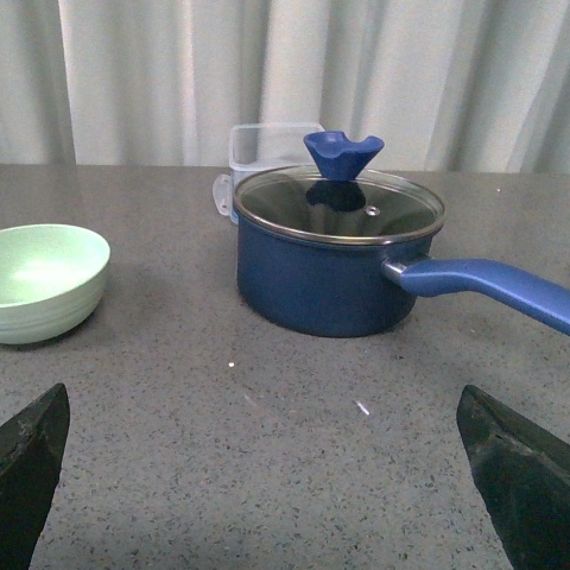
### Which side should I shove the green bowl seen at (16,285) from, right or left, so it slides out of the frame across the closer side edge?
right

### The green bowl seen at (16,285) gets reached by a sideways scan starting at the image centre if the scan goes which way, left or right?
left

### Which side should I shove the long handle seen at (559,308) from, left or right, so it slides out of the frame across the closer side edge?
left

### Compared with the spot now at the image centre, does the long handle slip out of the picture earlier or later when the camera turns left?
earlier

